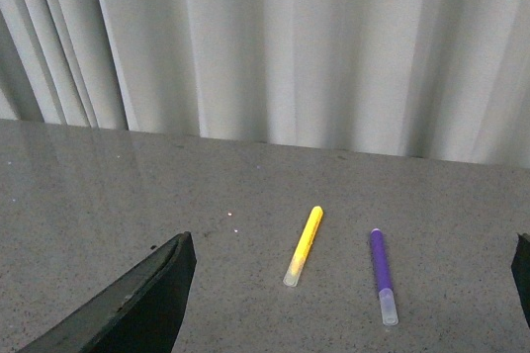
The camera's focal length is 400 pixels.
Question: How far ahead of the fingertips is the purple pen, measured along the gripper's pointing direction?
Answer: Approximately 253 mm.

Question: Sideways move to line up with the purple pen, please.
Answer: 68 mm right.

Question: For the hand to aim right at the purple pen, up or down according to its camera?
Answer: Down.

